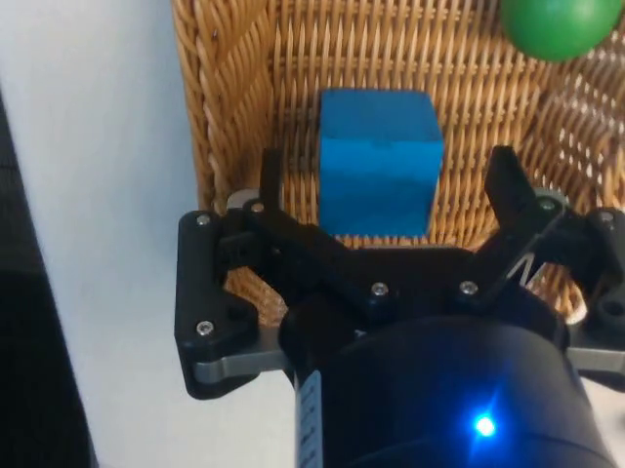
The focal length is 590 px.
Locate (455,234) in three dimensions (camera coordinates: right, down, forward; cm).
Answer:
(7.9, -0.6, 33.2)

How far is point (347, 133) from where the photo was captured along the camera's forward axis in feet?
0.774

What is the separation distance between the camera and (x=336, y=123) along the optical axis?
9.54 inches

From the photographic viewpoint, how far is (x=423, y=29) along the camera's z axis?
25.7 cm

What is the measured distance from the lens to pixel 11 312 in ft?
4.539

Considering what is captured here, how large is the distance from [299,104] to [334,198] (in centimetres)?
5.9

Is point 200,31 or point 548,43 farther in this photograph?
point 548,43

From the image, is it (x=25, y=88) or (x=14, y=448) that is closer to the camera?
(x=25, y=88)

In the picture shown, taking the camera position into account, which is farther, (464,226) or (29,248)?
(29,248)

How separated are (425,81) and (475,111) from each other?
2.9 cm

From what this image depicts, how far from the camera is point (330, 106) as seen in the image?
0.254 metres

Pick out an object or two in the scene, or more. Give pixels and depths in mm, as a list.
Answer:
- green ball [558,24]: 219 mm
- blue cube [376,161]: 237 mm

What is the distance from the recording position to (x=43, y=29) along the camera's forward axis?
27.7 centimetres

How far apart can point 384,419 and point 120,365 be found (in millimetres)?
370

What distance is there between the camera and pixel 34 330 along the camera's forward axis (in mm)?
1359

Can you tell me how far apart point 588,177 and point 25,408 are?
4.155 ft

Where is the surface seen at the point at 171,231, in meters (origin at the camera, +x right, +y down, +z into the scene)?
(-0.085, -0.008, 0.354)

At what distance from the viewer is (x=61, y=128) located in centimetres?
31.0
